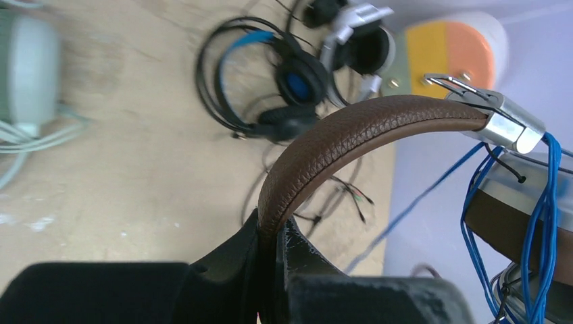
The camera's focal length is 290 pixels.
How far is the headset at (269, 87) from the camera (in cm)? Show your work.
True size ≈ 20.2 cm
Endpoints: (201, 48), (316, 114)
Size in pixels = √((316 - 201)² + (114 - 48)²) = 133 px
Depth = focal length × true size / size in pixels = 290 × 20.2 / 133 = 44.0 cm
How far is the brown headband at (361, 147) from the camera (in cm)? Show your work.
True size ≈ 8.0 cm
Endpoints: (258, 211), (441, 99)
Size in pixels = √((441 - 258)² + (211 - 99)²) = 215 px
Depth = focal length × true size / size in pixels = 290 × 8.0 / 215 = 10.8 cm
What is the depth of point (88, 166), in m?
0.353
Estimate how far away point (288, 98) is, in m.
0.520
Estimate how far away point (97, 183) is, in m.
0.361
